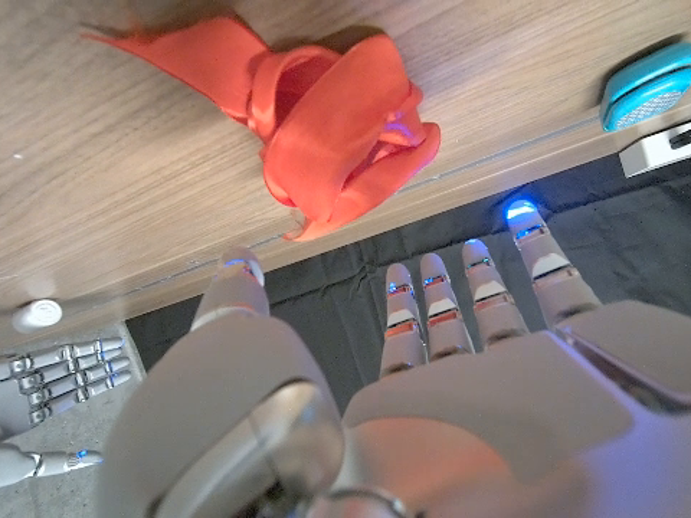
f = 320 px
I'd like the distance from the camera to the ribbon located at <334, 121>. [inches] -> approx. 5.5 in
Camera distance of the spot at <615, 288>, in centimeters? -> approx. 62.4 cm
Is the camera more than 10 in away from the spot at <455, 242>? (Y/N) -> Y
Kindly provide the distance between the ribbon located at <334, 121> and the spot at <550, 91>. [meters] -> approx. 0.208 m
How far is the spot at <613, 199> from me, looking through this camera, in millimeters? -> approx. 611 mm
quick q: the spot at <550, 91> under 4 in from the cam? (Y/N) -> N
